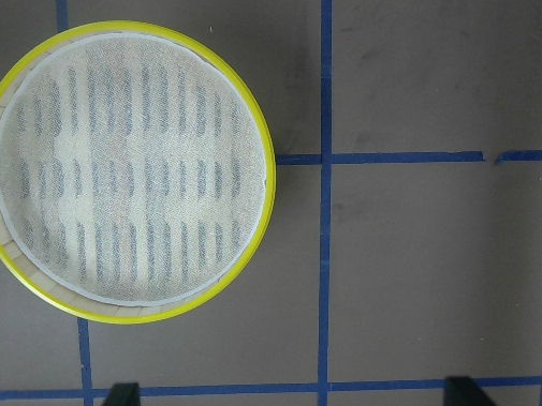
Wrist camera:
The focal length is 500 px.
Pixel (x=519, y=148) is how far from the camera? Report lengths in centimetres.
49.0 cm.
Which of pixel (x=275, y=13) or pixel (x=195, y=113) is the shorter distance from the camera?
Pixel (x=195, y=113).
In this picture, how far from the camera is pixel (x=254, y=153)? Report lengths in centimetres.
38.3 cm.
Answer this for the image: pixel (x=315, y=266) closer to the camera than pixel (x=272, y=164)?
No.
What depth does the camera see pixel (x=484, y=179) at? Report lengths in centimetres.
49.3 cm.
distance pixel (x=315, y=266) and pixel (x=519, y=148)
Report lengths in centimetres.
23.0 cm.
